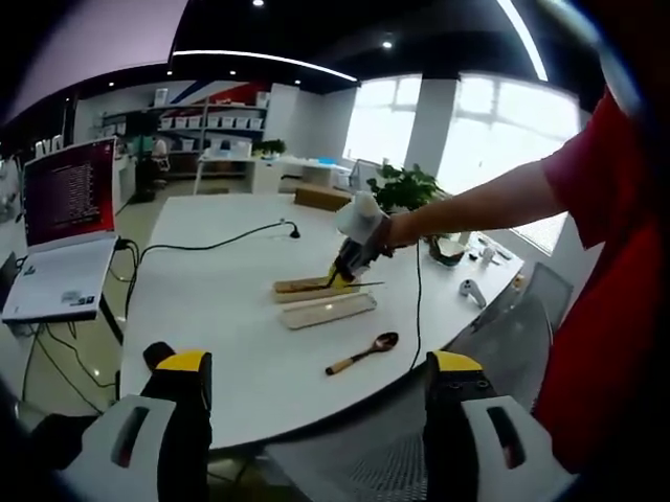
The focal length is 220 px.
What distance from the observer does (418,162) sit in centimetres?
285.3

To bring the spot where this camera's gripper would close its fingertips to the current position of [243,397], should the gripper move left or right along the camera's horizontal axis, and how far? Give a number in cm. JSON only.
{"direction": "left", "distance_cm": 12.8}

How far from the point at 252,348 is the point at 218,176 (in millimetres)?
5118

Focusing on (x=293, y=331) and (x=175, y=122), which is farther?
(x=175, y=122)

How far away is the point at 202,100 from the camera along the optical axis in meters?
3.885

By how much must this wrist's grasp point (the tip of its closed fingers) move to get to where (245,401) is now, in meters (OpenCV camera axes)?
(-0.123, 0.175, 0.142)

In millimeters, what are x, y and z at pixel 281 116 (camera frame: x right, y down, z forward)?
(-1207, -3533, 4834)

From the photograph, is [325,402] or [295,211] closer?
[325,402]

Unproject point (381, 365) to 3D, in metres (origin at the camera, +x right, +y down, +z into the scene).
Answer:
(0.104, 0.216, 0.380)

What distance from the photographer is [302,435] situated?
0.249 m

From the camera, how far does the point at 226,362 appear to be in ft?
1.046

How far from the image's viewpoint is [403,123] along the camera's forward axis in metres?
3.083

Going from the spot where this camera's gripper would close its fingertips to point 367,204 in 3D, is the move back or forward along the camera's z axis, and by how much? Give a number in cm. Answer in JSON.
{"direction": "forward", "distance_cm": 19.8}

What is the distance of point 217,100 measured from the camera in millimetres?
4053

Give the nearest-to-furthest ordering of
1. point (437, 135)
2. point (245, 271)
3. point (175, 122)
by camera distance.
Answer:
point (245, 271)
point (437, 135)
point (175, 122)

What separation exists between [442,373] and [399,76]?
4.555 meters

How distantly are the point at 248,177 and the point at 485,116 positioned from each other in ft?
11.855

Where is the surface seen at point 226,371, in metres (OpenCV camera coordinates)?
(-0.168, 0.197, 0.303)

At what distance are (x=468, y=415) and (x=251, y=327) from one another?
1.366 feet

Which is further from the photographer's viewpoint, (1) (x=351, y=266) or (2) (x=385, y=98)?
(2) (x=385, y=98)

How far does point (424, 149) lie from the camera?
106.73 inches

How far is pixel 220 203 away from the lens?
0.988 m

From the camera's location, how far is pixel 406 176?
1.108 meters

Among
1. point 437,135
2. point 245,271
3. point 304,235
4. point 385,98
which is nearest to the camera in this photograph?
point 245,271

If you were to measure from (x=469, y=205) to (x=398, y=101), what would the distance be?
3.953 m

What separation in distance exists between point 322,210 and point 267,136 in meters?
4.836

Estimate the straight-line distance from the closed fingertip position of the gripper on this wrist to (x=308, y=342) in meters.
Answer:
0.306
